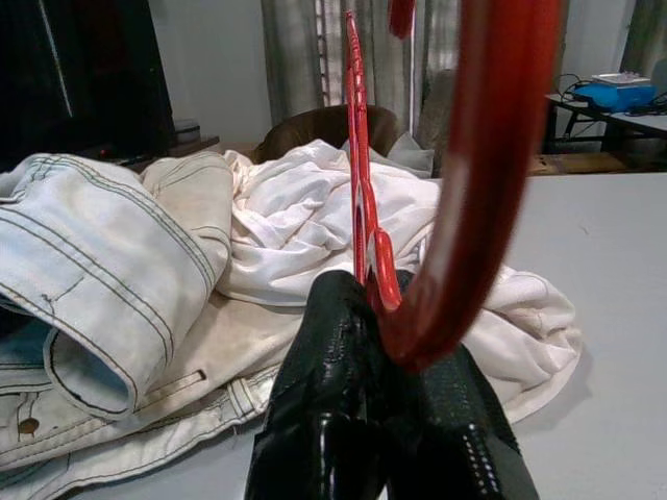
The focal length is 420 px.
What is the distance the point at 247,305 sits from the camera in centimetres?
31.2

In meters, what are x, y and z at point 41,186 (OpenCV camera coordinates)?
(-0.147, -0.030, 0.209)

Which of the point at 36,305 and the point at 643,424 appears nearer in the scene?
the point at 36,305

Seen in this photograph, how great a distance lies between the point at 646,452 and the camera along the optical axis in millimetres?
214

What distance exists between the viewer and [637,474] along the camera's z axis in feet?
0.668

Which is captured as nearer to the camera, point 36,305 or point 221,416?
point 36,305

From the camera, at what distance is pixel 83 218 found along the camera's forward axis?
0.683 ft

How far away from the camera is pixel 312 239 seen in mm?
326

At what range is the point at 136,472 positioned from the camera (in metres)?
0.235

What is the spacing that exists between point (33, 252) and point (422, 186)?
28.4 centimetres

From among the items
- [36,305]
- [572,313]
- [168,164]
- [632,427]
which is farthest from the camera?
[168,164]

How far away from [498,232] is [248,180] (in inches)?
14.59

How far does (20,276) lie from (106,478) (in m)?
0.129

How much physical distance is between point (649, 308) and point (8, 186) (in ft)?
1.443

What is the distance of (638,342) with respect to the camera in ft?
0.961

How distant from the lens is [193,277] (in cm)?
24.5

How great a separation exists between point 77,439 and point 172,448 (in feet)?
0.164

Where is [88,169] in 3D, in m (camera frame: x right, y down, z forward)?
(-0.139, -0.043, 0.236)

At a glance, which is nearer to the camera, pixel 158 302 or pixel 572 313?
pixel 158 302

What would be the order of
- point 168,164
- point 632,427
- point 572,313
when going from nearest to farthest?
point 632,427
point 572,313
point 168,164

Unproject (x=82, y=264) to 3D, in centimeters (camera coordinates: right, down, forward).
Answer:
(-11.8, 0.9, 19.6)

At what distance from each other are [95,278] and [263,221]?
150 mm

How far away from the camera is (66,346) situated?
0.228 meters
